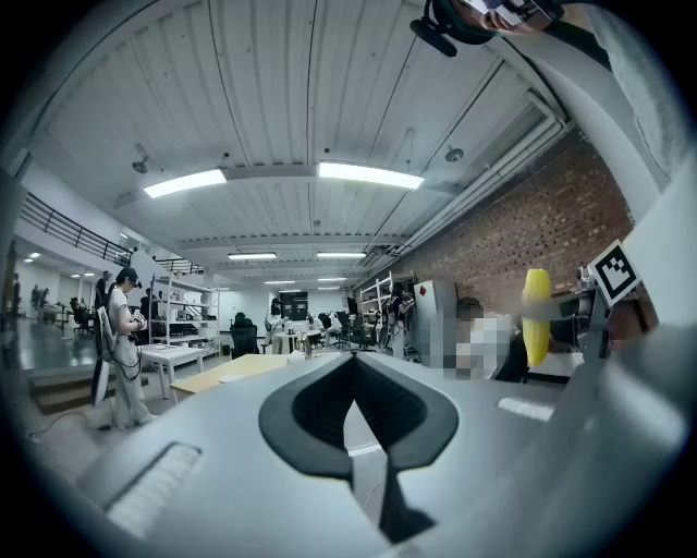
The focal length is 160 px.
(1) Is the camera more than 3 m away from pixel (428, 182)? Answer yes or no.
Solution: no
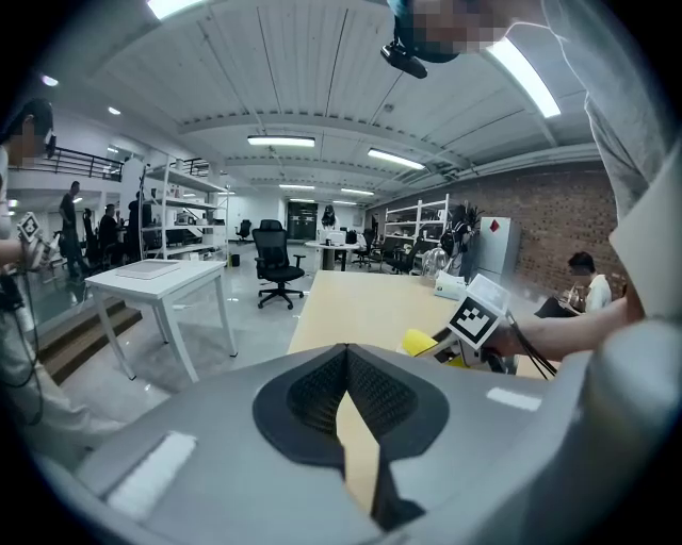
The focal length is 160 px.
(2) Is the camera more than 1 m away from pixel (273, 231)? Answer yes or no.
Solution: yes
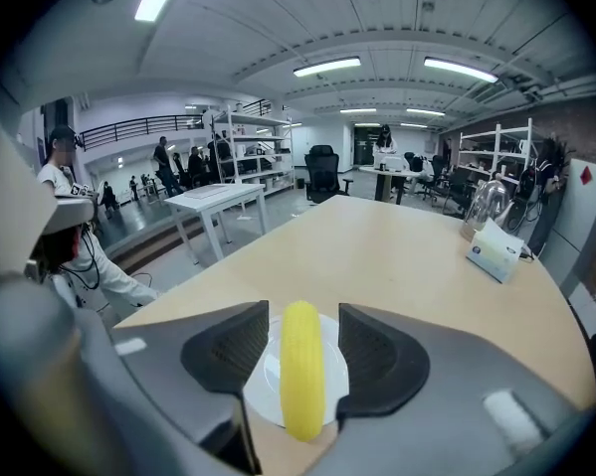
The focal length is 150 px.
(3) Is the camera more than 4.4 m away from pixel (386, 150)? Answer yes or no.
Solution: no
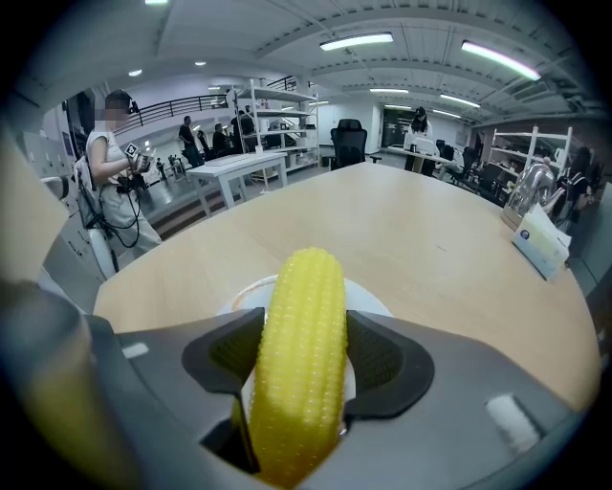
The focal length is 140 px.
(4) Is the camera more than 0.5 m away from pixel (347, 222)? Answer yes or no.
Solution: no
